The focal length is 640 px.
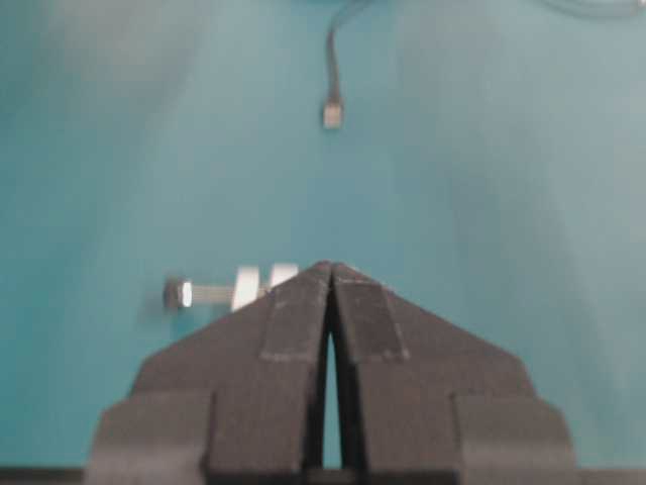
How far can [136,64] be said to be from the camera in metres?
0.54

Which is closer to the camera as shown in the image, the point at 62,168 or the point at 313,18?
the point at 62,168

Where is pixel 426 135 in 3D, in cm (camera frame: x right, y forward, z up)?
(8.3, 46.6, 7.5)

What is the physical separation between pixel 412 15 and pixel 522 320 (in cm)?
35.5

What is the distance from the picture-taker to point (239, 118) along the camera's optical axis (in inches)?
19.02

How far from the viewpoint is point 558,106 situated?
0.49m

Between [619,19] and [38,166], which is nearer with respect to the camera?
[38,166]

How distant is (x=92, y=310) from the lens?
35.6 cm

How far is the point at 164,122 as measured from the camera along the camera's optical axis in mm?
481

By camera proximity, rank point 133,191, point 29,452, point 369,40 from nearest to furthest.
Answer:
1. point 29,452
2. point 133,191
3. point 369,40

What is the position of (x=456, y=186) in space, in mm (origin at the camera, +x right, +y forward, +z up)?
(96, 426, 35)

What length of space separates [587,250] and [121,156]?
1.030ft

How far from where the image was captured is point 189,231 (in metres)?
0.40

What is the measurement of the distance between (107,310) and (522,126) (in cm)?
31.7

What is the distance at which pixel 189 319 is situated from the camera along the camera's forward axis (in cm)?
35.1

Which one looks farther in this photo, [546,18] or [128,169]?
[546,18]

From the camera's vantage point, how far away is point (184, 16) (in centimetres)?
60.0

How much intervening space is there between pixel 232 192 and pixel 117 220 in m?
0.07

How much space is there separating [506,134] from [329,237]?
0.549 feet

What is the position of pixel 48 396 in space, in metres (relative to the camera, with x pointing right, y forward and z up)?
(-0.131, 0.318, -0.078)

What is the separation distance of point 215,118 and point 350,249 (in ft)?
0.55

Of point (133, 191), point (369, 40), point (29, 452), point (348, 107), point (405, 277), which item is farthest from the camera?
point (369, 40)

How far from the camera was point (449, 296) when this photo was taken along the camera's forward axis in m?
0.36
